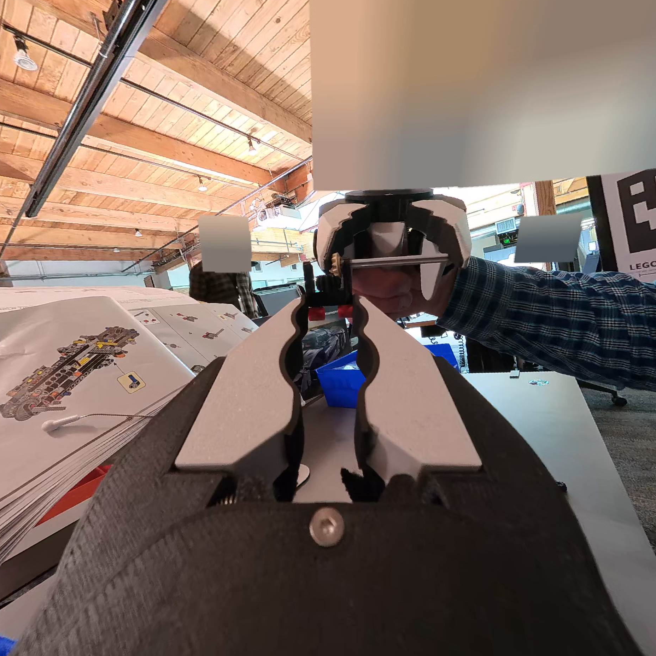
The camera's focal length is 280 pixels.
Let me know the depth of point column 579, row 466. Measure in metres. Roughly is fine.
approximately 0.35 m
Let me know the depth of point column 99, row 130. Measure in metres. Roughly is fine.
approximately 2.98 m
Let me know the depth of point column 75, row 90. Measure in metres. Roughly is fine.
approximately 2.71 m
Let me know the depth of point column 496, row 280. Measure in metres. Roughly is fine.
approximately 0.30 m
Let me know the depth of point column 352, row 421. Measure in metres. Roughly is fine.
approximately 0.62 m
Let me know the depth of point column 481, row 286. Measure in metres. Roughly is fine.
approximately 0.30 m
